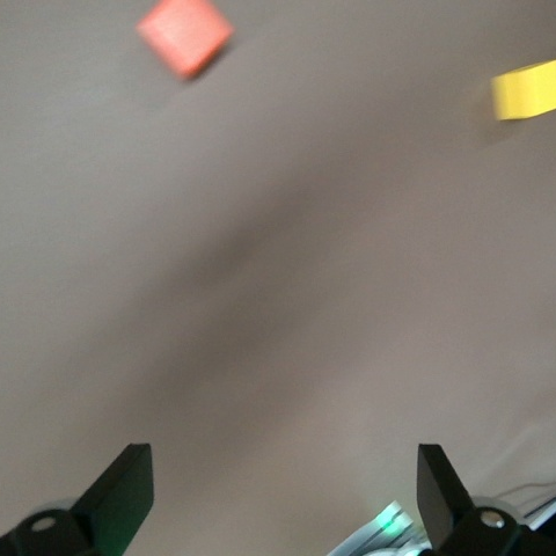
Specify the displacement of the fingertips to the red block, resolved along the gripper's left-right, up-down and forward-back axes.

left 98 millimeters, then up 254 millimeters, then forward 233 millimeters

